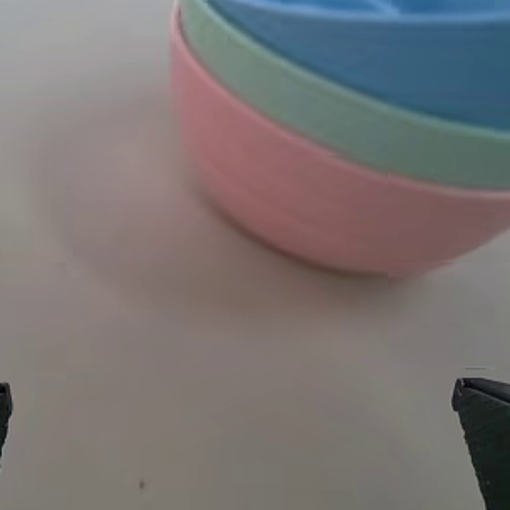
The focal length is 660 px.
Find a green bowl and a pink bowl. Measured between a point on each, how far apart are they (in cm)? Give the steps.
Green bowl: pixel (387, 137), depth ~ 16.2 cm
Pink bowl: pixel (328, 209), depth ~ 18.3 cm
Gap across the image ~ 1.7 cm
Depth gap = 18.3 - 16.2 = 2.1 cm
Total distance = sqrt(gap across the image**2 + depth gap**2) = sqrt(1.7**2 + 2.1**2) = 2.7 cm
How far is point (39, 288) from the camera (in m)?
0.20
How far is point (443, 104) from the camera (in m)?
0.16
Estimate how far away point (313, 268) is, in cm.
22.9
